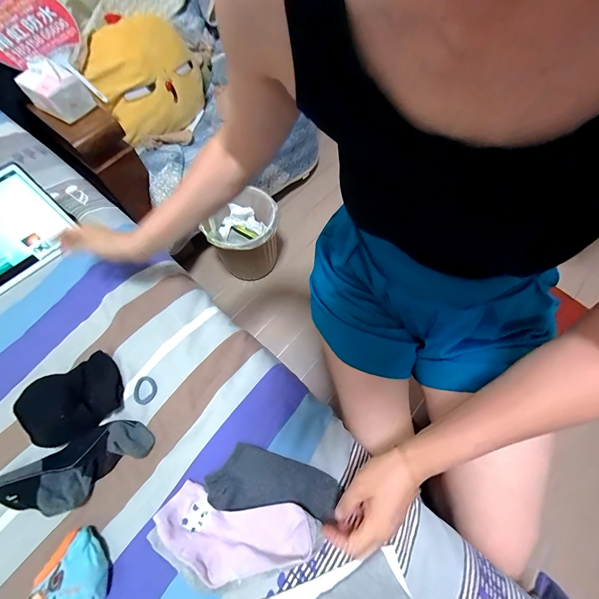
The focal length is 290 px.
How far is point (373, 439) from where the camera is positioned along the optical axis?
1.470ft

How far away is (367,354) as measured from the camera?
506mm

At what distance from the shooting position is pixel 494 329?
1.368 ft

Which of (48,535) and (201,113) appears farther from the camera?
(201,113)

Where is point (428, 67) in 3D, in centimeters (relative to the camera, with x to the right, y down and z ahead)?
(7.7, -13.8, 17.4)

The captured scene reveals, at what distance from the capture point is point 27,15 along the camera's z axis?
2.551 feet

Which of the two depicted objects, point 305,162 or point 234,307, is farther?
point 305,162

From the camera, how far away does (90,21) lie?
3.051 feet

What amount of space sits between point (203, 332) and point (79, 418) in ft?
0.690

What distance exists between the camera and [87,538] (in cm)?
37.4

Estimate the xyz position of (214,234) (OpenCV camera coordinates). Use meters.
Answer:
(-0.266, -0.205, 0.912)

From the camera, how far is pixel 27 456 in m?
0.439

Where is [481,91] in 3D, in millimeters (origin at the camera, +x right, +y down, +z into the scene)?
(106, -122, 170)

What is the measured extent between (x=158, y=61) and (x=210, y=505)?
1.180m

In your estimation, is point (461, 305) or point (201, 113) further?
point (201, 113)

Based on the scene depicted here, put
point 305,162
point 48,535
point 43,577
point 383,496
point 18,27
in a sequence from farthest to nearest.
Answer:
point 305,162
point 18,27
point 48,535
point 43,577
point 383,496

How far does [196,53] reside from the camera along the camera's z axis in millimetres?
1116

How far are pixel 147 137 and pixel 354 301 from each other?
0.919m

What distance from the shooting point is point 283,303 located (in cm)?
119.5

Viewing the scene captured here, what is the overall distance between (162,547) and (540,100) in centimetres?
56.2

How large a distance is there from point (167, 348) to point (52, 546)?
292 mm

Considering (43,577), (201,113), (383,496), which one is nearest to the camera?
(383,496)

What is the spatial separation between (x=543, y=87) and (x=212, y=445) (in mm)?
487
